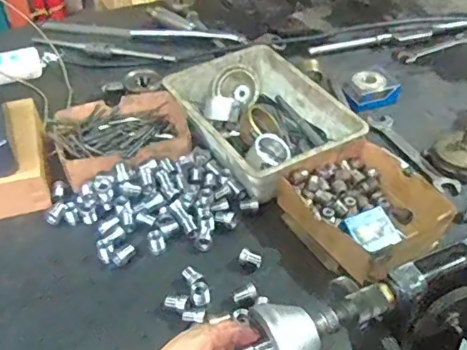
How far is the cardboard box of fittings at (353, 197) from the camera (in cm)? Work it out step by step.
Opposite edges: (316, 156), (411, 260)
Real span ≈ 16.6 cm
Apparent span = √((411 − 316)² + (260 − 156)²) = 141 px
Focal length ≈ 520 px
Depth = focal length × real span ÷ apparent span = 520 × 16.6 ÷ 141 = 61.2 cm
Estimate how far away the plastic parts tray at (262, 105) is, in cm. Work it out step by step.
Opposite edges: (184, 68), (272, 198)
Real span ≈ 21.3 cm
Apparent span = √((272 − 184)² + (198 − 68)²) = 157 px
Depth = focal length × real span ÷ apparent span = 520 × 21.3 ÷ 157 = 70.5 cm
